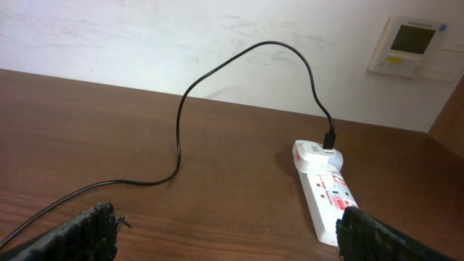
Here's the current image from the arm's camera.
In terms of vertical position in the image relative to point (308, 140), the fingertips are further down.
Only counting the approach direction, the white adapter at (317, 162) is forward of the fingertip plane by 234 mm.
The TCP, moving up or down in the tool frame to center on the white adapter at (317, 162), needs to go 122 mm down.
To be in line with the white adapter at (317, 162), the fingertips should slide 132 mm to the right.
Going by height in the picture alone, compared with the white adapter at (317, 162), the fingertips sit lower.
